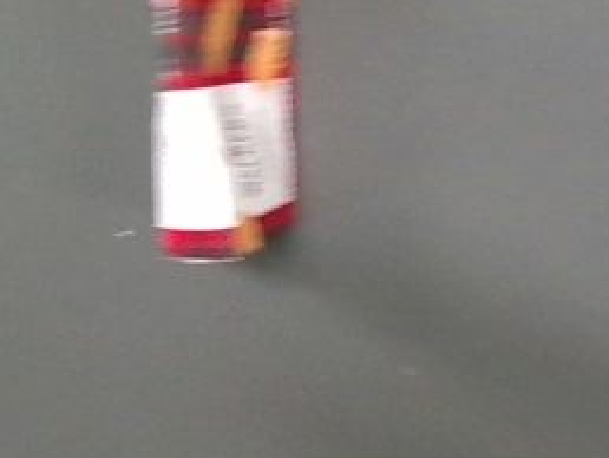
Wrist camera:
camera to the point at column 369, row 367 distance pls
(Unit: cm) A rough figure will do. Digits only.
61

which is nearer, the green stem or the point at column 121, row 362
Can't see any green stem.

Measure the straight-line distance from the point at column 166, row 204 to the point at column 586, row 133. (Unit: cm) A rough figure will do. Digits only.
24

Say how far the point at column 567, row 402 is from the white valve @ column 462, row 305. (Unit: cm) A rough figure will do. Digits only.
No white valve in this image.

